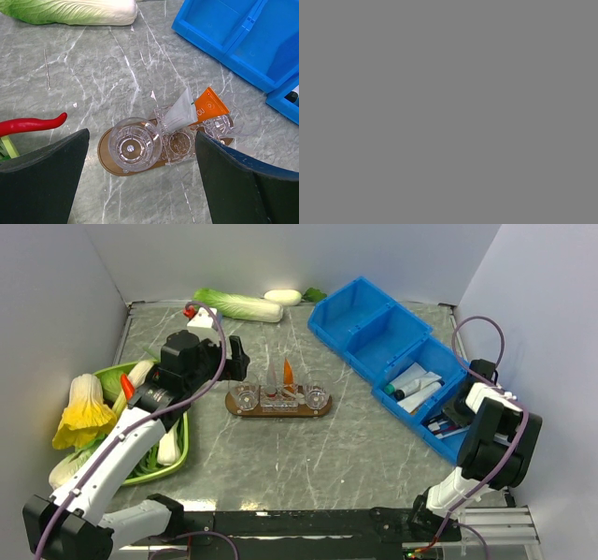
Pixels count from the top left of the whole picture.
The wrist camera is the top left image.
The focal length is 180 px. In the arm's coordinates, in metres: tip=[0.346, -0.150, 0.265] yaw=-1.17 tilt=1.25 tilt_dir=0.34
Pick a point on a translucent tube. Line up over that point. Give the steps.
Translucent tube: pixel (182, 109)
Where the gripper would land: (124, 161)
Gap right in the picture ≈ 0.068 m
Gap up in the picture ≈ 0.059 m
Picture right, in the arm's axes = (cos(yaw), sin(yaw)) = (cos(-1.17), sin(-1.17)) = (0.390, -0.921)
Picture up, in the arm's axes = (-sin(yaw), cos(yaw)) = (0.921, 0.390)
Move = gap right × picture right + gap up × picture up = 0.068 × (0.390, -0.921) + 0.059 × (0.921, 0.390) = (0.081, -0.040) m
Target = tip + move = (0.346, -0.150) + (0.081, -0.040) = (0.427, -0.190) m
Length of the move = √(0.081² + (-0.040)²) = 0.090 m
Lined up already (within 0.02 m)? 0.090 ≥ 0.02, so no
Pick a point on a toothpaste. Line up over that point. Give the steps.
Toothpaste: pixel (212, 105)
Where the gripper would land: (124, 161)
Gap right in the picture ≈ 0.116 m
Gap up in the picture ≈ 0.071 m
Picture right, in the arm's axes = (cos(yaw), sin(yaw)) = (cos(-1.17), sin(-1.17)) = (0.390, -0.921)
Picture up, in the arm's axes = (-sin(yaw), cos(yaw)) = (0.921, 0.390)
Move = gap right × picture right + gap up × picture up = 0.116 × (0.390, -0.921) + 0.071 × (0.921, 0.390) = (0.111, -0.079) m
Target = tip + move = (0.346, -0.150) + (0.111, -0.079) = (0.457, -0.229) m
Length of the move = √(0.111² + (-0.079)²) = 0.136 m
Lined up already (within 0.02 m)? 0.136 ≥ 0.02, so no
